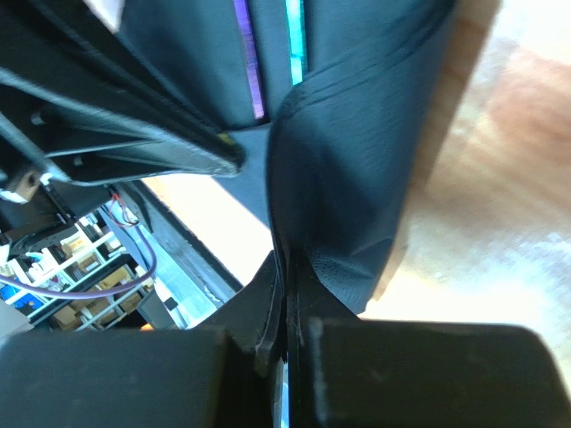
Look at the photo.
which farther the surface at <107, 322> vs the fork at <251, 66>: surface at <107, 322>
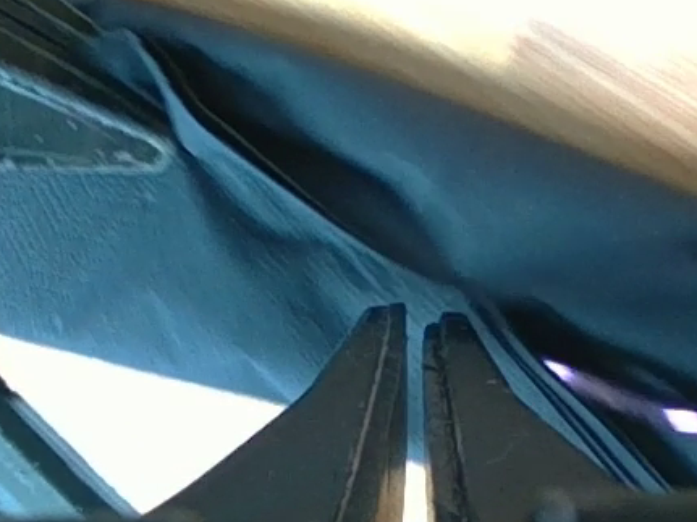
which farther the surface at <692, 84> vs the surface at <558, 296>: surface at <558, 296>
